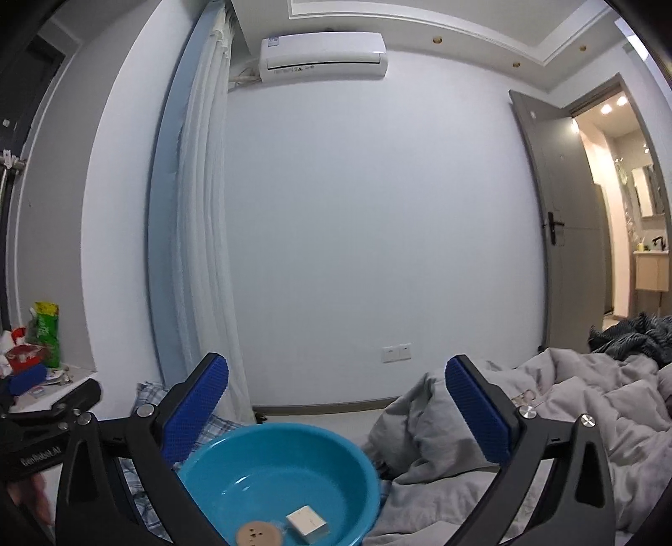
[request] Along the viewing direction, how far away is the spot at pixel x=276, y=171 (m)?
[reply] 1.32
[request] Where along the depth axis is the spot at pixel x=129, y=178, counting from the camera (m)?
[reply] 0.64
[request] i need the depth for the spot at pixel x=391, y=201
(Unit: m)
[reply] 1.34
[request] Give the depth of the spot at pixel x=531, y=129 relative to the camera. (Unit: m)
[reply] 1.22
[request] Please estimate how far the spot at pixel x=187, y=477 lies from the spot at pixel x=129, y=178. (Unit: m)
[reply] 0.91
